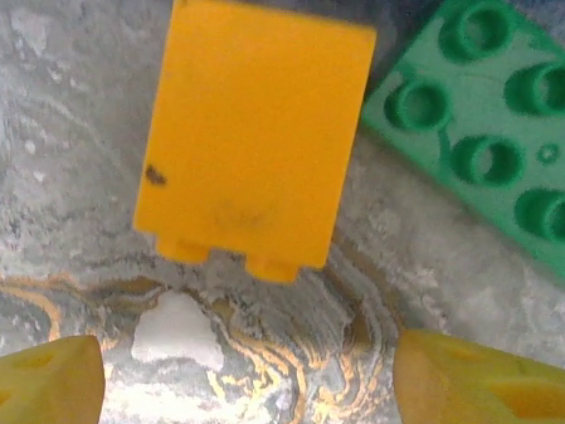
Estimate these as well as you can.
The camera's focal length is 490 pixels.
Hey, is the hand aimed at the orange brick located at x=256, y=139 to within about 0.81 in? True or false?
False.
